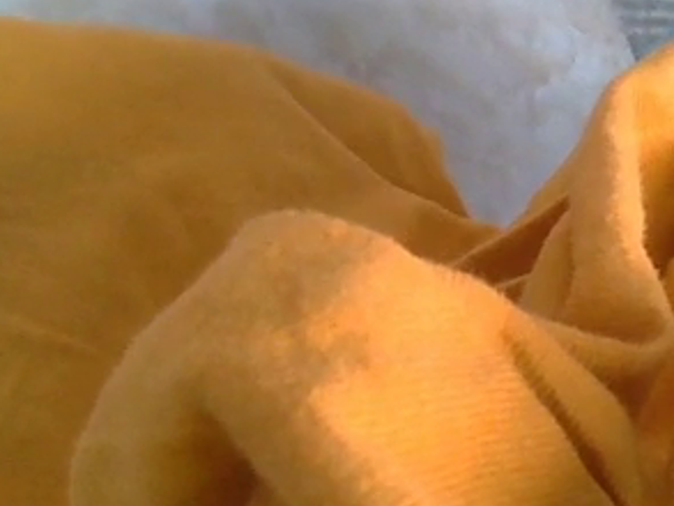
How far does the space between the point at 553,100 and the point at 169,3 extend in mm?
217

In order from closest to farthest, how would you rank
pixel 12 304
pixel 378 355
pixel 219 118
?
1. pixel 378 355
2. pixel 12 304
3. pixel 219 118

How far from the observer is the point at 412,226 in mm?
249

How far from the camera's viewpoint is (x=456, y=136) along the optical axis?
0.35m

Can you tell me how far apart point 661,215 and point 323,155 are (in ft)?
0.51

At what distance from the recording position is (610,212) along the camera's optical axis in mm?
85

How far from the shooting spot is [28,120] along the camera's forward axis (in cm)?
20.1

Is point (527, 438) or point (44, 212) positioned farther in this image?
point (44, 212)

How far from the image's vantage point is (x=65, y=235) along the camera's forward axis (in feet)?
0.64

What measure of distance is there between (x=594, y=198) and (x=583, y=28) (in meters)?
0.44

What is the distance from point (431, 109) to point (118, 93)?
15.8cm

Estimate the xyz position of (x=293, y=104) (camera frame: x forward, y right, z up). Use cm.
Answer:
(25.5, -1.1, 4.0)

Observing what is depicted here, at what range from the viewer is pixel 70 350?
18.0cm

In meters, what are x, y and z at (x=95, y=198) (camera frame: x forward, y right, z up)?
(0.202, -0.052, 0.011)

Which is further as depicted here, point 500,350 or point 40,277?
point 40,277

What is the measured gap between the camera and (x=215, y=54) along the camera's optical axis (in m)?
0.24

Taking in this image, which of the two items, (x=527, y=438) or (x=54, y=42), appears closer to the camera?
(x=527, y=438)

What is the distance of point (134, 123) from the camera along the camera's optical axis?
0.710 feet

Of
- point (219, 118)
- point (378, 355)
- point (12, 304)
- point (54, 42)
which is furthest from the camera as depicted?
point (219, 118)

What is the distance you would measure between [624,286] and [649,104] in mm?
30

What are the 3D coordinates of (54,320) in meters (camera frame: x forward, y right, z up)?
(0.183, -0.055, -0.014)

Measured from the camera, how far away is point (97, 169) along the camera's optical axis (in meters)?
0.21

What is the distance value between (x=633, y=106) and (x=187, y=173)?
5.41 inches
